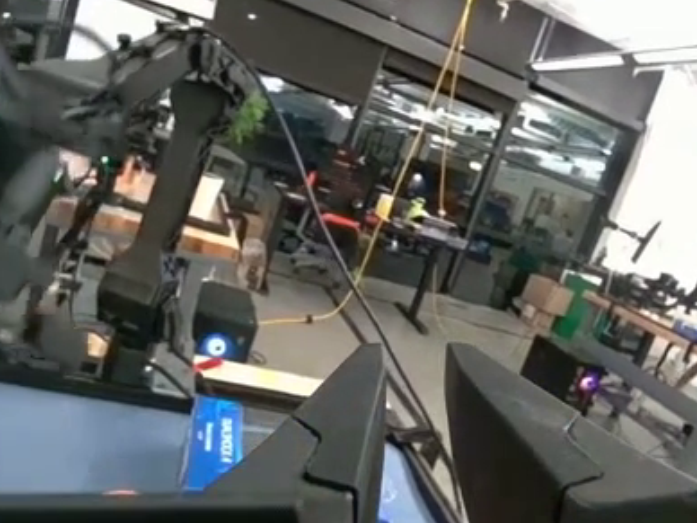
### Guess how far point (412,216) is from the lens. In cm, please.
434.9

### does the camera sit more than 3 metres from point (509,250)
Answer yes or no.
Yes.

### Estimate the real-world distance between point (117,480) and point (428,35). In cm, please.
470.5

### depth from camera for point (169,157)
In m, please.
0.662

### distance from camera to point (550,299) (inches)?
213.0

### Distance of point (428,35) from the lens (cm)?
470.1

